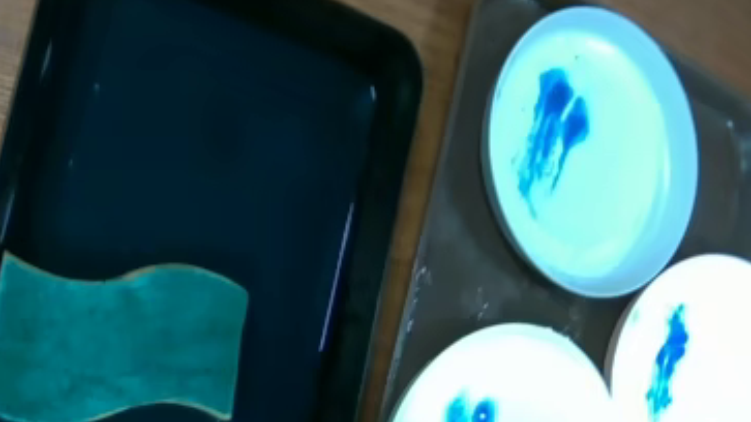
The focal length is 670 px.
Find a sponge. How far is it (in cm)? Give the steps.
Pixel: (116, 342)
Edge pixels: (108, 417), (117, 278)
Apparent span = √((117 − 108)² + (417 − 278)²) = 139 px
Physical span ≈ 6.5 cm
Distance = focal length × physical span ÷ apparent span = 670 × 6.5 ÷ 139 = 31.3 cm
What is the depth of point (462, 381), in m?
0.41
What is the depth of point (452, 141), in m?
0.41
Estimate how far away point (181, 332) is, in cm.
30.8
